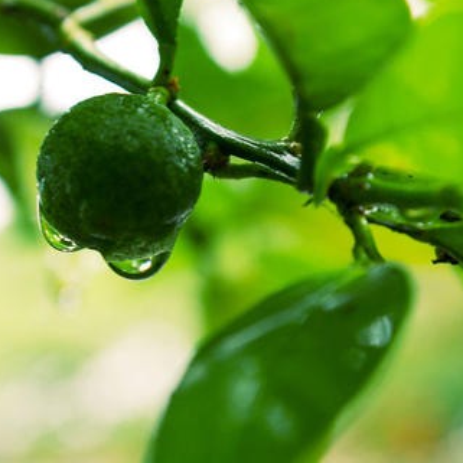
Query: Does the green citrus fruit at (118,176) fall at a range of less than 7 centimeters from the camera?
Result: No.
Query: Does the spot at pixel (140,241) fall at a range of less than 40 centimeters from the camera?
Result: Yes.
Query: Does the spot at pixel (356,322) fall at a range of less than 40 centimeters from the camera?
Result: Yes.
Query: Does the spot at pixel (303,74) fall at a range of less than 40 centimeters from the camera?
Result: Yes.
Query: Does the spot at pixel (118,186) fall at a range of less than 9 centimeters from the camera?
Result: No.
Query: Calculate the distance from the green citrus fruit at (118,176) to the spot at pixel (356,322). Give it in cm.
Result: Approximately 3.3 centimeters.
